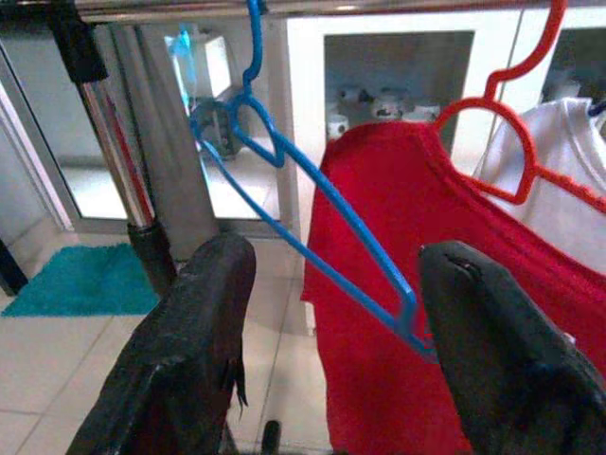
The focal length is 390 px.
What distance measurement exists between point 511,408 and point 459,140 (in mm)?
710

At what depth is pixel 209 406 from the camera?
0.066 m

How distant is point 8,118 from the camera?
122.6 cm

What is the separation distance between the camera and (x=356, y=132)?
1.106 feet

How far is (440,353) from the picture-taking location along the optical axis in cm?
9.0

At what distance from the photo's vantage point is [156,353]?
60 mm

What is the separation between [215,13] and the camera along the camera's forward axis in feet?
0.710

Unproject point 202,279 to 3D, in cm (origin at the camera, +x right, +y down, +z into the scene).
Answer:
(-2.0, 1.0, 7.5)

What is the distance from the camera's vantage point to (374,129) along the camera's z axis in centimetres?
31.7

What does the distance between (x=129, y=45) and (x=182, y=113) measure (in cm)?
18.7

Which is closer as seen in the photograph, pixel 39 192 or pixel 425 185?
pixel 425 185

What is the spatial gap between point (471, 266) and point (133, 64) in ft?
3.378

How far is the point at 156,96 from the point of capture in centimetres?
95.2

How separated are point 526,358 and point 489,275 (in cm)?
1.8

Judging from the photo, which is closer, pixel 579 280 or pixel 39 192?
pixel 579 280

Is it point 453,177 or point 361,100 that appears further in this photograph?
point 361,100

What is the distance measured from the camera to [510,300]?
6.9 centimetres

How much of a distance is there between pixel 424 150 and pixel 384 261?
14.7cm

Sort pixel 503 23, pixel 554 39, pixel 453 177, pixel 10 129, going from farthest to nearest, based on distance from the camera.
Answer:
pixel 10 129
pixel 503 23
pixel 453 177
pixel 554 39

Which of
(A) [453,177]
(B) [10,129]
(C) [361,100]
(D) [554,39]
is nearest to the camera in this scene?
(D) [554,39]

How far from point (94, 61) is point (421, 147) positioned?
0.766ft

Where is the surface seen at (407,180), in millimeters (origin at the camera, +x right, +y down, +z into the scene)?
(78, -36, 297)

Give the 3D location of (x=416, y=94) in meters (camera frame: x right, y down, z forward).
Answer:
(0.242, -0.294, 0.848)
